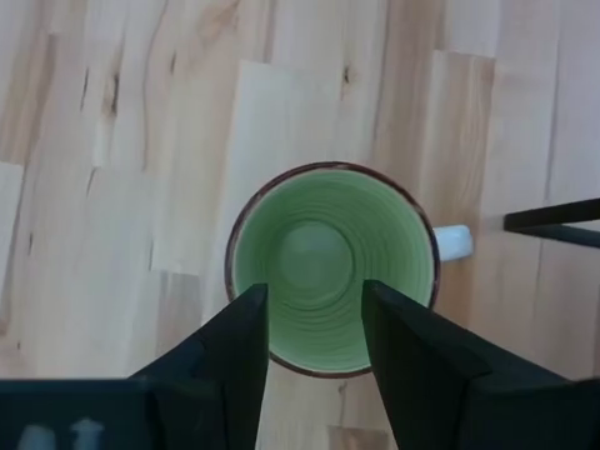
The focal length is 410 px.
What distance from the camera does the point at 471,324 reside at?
0.274m

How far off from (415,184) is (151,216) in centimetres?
17.8

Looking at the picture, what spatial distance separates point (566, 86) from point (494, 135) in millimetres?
64

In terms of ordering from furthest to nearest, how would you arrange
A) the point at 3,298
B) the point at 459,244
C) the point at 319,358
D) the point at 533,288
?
the point at 533,288 → the point at 3,298 → the point at 459,244 → the point at 319,358

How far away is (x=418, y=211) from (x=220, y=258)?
0.463 ft

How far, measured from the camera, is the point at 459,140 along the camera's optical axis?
284 millimetres

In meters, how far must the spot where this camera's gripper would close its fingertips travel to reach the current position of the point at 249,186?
0.170

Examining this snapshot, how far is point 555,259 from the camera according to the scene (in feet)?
0.927

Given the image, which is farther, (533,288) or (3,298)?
(533,288)

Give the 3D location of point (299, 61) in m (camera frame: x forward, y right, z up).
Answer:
(0.279, -0.001, 0.112)

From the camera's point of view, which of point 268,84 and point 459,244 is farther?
point 268,84

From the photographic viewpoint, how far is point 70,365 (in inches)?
9.85

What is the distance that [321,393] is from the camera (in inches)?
10.33

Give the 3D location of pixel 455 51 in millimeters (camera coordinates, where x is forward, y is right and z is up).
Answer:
(288, 108, 121)

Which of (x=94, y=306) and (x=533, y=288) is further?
(x=533, y=288)

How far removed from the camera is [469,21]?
291 millimetres

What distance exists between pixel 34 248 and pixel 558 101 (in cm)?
37.0

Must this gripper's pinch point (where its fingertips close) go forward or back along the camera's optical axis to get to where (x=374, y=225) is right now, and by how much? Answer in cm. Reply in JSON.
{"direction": "forward", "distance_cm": 8.5}

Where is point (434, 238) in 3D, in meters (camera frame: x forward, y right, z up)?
(0.170, 0.055, -0.005)

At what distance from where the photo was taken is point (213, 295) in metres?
0.262

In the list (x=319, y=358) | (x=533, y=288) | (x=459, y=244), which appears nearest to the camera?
(x=319, y=358)

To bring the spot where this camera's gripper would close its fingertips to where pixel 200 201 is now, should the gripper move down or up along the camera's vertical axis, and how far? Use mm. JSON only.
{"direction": "up", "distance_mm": 36}

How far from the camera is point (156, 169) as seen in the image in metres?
0.265

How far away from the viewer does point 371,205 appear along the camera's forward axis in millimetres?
185

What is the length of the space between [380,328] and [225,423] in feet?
0.149

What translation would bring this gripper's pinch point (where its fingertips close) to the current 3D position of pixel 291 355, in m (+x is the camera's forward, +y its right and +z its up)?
(0.053, -0.007, -0.033)

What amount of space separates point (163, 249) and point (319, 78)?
15.7 cm
